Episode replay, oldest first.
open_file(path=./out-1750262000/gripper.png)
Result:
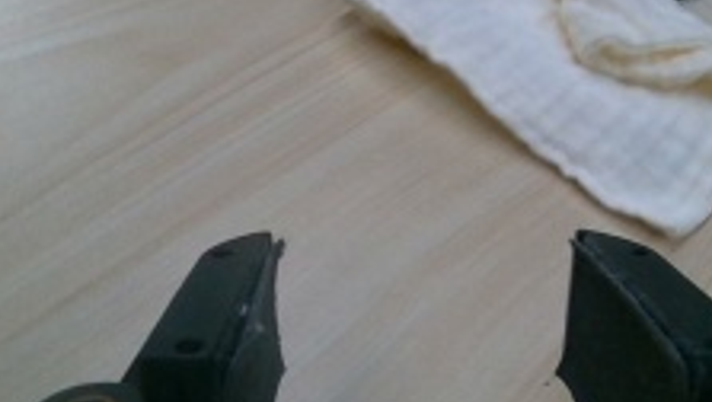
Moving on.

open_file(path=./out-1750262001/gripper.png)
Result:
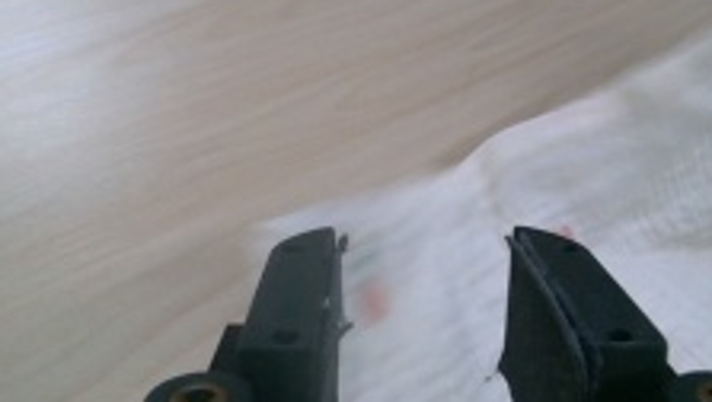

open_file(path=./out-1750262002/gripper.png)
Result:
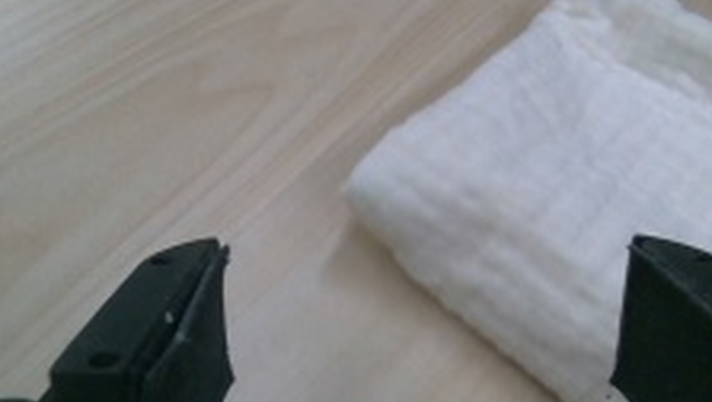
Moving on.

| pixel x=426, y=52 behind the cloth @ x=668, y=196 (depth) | 43 millimetres. |
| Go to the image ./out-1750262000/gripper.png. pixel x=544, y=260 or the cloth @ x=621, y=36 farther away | The cloth @ x=621, y=36. |
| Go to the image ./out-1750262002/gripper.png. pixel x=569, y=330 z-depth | 166 millimetres. |
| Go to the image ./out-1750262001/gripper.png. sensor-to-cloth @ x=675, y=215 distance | 287 millimetres. |
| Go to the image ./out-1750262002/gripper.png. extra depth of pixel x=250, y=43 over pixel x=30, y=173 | 41 millimetres. |
